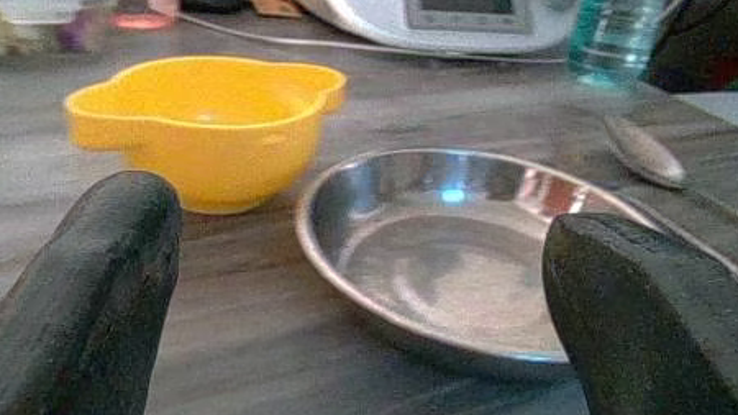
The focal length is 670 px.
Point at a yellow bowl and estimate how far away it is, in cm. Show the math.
Position in the image: (255, 148)
Edges: (69, 121), (317, 144)
Size in pixels = sqrt((317 - 69)^2 + (144 - 121)^2) = 249 px
Actual size ≈ 11.3 cm
Distance from the camera = focal length * actual size / size in pixels = 670 * 11.3 / 249 = 30.4 cm
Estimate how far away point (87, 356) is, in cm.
6.4
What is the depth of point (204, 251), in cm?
29.9
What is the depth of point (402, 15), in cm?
58.2
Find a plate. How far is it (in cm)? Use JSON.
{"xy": [430, 237], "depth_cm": 31.5}
